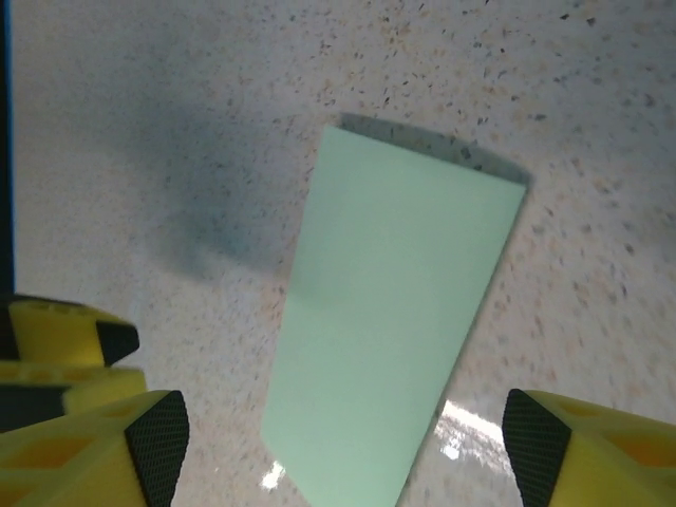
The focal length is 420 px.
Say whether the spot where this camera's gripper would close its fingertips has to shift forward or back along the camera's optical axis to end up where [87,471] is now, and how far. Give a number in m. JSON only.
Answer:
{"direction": "back", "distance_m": 0.033}

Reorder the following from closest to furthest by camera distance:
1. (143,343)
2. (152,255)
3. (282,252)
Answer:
1. (282,252)
2. (152,255)
3. (143,343)

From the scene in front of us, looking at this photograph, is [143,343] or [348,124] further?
[143,343]

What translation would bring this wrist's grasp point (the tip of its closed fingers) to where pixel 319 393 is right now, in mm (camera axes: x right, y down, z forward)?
(-12, 38, 128)

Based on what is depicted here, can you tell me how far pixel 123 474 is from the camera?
0.068 m

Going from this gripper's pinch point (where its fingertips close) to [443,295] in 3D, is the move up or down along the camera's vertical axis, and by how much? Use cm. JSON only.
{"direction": "up", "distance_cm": 1.9}

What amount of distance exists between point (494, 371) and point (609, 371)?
0.127ft

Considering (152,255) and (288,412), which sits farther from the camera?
(152,255)

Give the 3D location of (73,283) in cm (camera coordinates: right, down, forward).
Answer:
(-28.5, 2.8, 43.9)

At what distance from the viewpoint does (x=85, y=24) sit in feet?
1.217

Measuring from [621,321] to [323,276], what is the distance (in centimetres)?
12.7

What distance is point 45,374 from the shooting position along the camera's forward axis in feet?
0.520

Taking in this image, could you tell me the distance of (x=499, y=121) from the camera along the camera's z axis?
0.152 meters

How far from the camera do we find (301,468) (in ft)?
0.769

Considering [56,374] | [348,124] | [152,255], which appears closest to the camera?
[56,374]

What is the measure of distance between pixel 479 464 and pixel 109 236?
13.83 inches

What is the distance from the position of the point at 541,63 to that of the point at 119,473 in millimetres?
164

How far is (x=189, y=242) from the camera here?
288mm

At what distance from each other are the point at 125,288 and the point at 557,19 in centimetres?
35.9

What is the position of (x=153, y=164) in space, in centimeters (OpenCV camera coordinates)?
(-14.1, -7.1, 31.2)

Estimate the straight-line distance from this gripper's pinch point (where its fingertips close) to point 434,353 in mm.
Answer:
92

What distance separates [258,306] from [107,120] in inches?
9.47

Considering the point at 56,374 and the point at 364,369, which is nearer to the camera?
the point at 56,374

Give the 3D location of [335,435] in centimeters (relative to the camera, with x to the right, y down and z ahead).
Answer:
(-0.2, 9.3, 21.6)

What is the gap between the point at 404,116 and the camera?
6.93 inches

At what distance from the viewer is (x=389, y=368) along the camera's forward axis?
191 millimetres

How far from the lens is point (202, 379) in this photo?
292 millimetres
